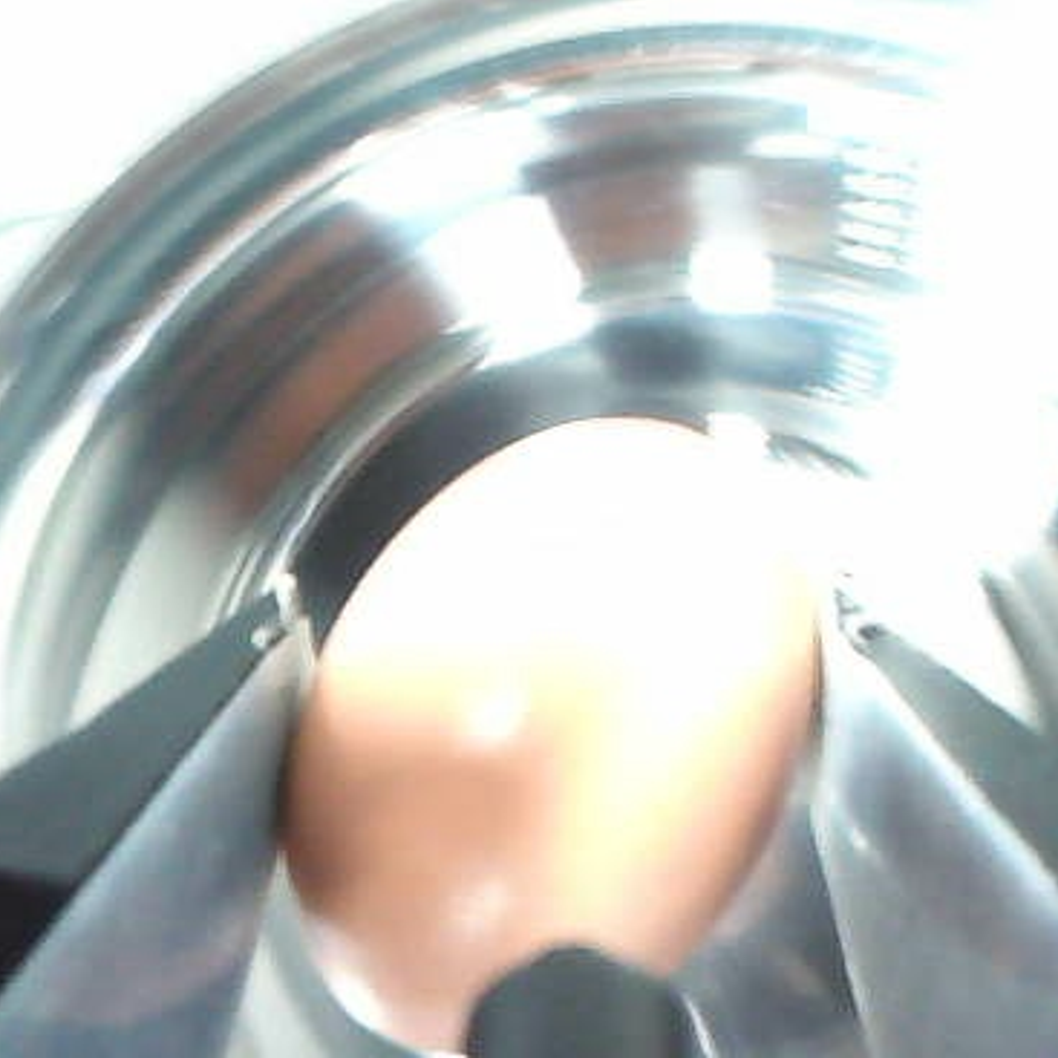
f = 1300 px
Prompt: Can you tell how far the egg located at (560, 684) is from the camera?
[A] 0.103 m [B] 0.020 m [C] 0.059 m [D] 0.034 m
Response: [A] 0.103 m

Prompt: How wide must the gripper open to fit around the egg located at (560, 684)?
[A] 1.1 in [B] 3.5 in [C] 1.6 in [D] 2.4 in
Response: [C] 1.6 in

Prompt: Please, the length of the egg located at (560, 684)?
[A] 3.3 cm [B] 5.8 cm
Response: [B] 5.8 cm

